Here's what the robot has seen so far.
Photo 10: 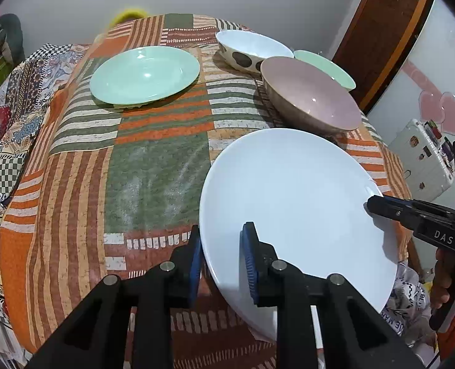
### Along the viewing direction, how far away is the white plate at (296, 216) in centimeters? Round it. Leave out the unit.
15

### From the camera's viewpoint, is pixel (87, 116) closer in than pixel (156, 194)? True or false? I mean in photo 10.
False

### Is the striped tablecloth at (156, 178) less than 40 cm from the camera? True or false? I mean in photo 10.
True

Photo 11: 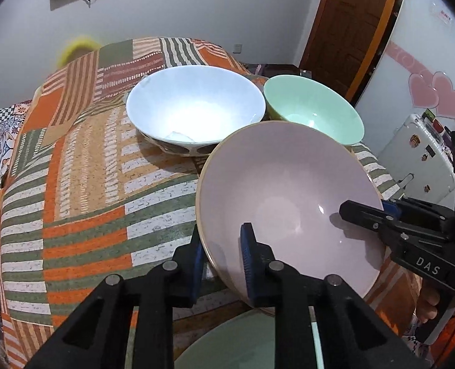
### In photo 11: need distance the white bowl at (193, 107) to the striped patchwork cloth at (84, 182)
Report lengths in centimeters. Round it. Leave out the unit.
16

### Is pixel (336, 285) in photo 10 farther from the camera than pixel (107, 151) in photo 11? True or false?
False

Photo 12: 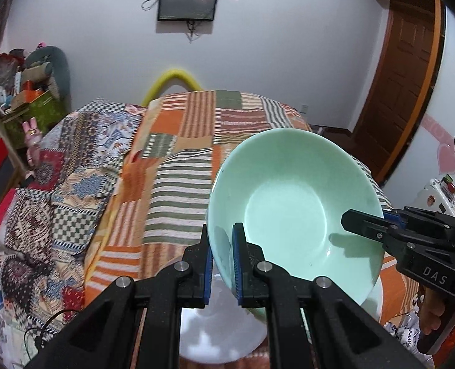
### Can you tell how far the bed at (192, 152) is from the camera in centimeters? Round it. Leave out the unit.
48

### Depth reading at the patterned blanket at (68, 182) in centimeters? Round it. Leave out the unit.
48

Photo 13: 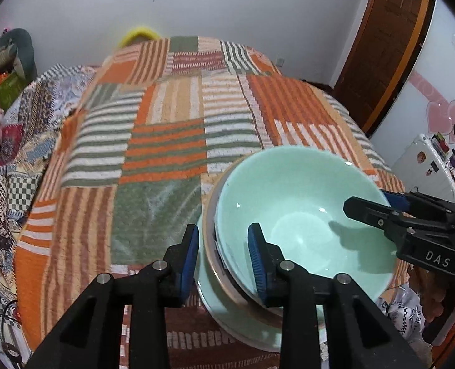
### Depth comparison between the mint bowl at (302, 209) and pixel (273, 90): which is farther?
pixel (273, 90)

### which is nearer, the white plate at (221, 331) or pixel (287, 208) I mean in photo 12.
pixel (287, 208)

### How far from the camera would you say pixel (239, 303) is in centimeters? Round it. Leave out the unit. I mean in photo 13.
9

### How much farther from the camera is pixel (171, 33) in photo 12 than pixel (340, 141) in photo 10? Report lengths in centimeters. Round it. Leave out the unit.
78

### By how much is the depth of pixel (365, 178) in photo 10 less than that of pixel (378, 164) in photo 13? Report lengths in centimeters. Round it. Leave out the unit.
12

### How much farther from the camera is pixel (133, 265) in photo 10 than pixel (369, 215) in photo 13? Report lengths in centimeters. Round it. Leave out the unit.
2

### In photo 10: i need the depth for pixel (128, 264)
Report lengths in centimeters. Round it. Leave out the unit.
14

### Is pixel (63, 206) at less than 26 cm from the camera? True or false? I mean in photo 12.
False

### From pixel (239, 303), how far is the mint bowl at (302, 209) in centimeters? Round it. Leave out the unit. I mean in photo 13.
11

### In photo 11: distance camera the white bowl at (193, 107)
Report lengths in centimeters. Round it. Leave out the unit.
23

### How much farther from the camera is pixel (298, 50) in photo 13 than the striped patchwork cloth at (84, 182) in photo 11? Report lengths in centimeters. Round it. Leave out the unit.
130

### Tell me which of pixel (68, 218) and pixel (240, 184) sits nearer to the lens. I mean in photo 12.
pixel (240, 184)

